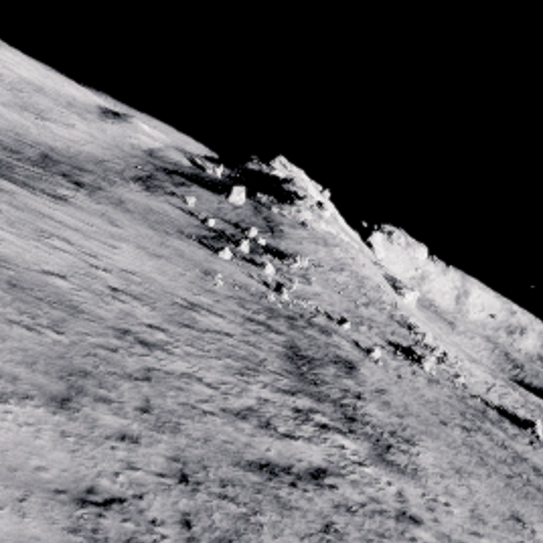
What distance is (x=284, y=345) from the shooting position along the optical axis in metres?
30.6

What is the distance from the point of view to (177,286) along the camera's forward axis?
29.6 meters

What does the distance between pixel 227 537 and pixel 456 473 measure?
1693 centimetres

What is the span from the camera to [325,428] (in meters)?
19.5

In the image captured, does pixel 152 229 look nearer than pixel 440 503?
No

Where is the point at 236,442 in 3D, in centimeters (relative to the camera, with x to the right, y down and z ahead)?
(-60, 333, 1376)

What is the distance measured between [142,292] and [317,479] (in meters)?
10.8

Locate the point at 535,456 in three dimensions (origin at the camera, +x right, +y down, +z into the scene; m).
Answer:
(17.95, 12.27, 43.84)

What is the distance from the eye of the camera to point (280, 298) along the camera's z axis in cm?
4986

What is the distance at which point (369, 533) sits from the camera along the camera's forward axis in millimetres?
13225

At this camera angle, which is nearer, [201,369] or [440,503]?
[201,369]

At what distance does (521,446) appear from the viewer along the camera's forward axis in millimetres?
44960

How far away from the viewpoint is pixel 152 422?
12145 mm

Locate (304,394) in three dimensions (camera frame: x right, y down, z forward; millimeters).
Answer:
(1269, 3985, 22543)

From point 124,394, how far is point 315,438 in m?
6.71

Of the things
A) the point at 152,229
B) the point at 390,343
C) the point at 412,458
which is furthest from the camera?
the point at 390,343

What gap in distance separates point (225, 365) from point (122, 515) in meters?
11.4

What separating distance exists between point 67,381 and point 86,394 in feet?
1.18

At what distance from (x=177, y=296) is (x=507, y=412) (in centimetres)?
4193

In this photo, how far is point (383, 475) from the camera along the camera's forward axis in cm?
1827

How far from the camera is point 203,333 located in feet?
74.0

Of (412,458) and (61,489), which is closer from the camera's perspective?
(61,489)

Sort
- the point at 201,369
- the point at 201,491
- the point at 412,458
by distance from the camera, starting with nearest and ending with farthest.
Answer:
1. the point at 201,491
2. the point at 201,369
3. the point at 412,458
